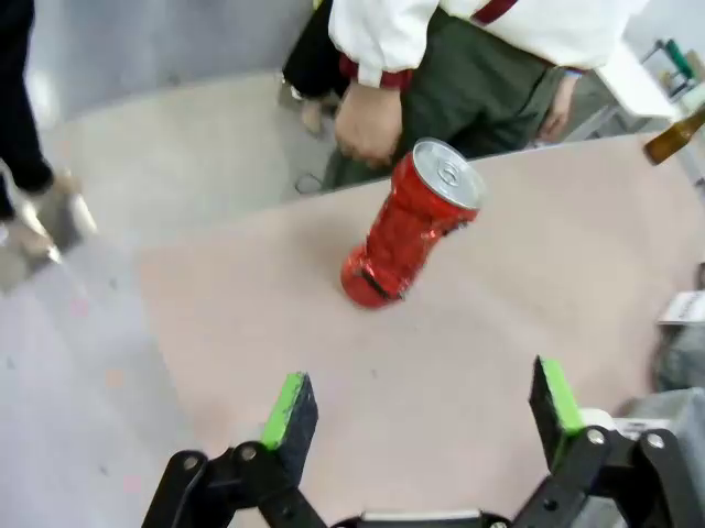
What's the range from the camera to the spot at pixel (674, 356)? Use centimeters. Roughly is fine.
38 centimeters

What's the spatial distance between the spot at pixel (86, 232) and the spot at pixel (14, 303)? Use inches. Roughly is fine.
13 inches

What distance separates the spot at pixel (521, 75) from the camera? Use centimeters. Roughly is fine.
50 centimeters

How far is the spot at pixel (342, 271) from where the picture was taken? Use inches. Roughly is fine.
12 inches

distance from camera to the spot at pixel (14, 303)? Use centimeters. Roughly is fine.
86 centimeters

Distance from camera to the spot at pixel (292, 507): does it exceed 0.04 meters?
Yes

